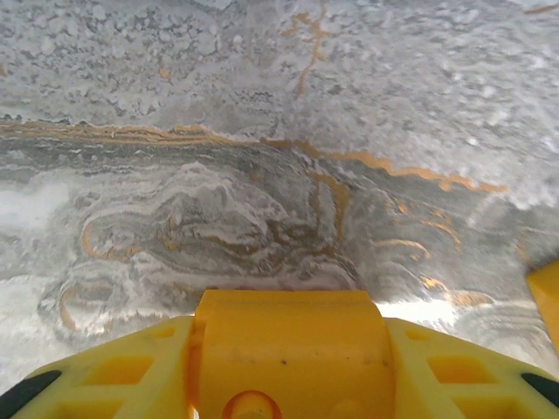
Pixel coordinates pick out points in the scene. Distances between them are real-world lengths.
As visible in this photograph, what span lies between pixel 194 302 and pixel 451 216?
0.081 meters

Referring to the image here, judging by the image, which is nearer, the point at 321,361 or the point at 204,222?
the point at 321,361

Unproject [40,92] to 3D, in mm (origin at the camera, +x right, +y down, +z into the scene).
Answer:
(-64, -31, 89)

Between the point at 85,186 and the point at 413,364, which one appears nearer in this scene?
the point at 413,364

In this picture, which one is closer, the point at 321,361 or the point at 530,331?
the point at 321,361

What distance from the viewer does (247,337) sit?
7.8 centimetres

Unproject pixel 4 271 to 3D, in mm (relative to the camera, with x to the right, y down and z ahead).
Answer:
(-84, 18, 102)

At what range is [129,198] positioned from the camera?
9.7 cm

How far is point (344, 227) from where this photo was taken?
0.100 m

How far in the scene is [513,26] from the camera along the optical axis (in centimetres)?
8.8

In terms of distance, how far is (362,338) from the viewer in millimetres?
79

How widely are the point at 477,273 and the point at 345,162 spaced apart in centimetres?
5.4

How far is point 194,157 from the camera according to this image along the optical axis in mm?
94

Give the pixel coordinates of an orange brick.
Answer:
[548,295]

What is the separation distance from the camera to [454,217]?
100 mm

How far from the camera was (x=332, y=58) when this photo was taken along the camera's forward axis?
0.089 meters

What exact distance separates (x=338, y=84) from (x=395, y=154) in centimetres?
2.5

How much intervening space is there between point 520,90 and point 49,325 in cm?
15.4
